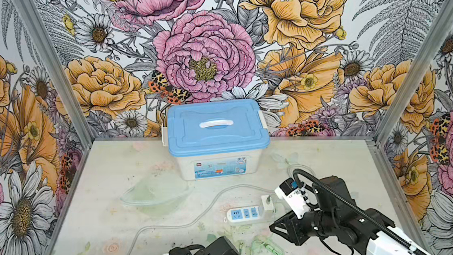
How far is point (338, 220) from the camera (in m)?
0.62
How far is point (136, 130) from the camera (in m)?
1.26
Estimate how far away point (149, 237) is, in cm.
96.4
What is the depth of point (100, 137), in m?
1.28
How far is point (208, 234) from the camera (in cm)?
96.4
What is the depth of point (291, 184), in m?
0.71
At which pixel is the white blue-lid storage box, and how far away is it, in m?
(208, 139), 0.999 m
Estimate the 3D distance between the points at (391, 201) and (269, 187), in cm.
42.0
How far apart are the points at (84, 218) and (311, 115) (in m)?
0.91
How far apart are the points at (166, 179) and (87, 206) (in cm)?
28.1
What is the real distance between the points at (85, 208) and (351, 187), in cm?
93.0
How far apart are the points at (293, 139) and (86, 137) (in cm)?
85.6
